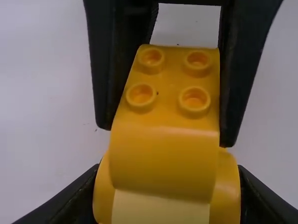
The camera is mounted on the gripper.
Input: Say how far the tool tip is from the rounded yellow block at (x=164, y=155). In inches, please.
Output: 1.6
